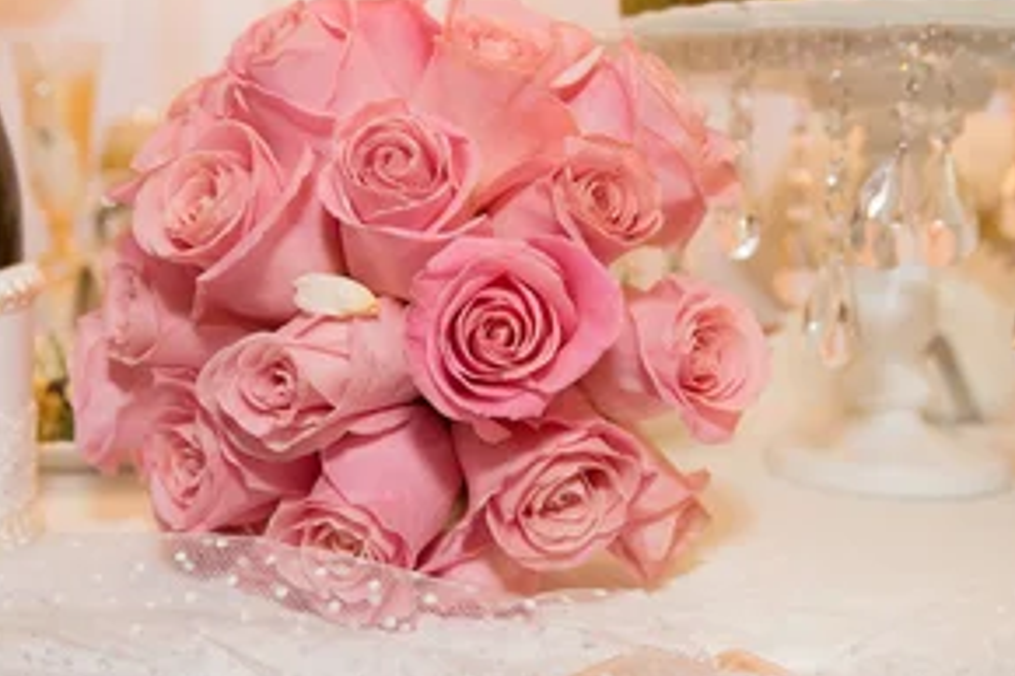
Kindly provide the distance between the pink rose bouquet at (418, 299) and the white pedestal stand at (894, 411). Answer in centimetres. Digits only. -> 35.4
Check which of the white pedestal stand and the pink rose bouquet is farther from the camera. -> white pedestal stand
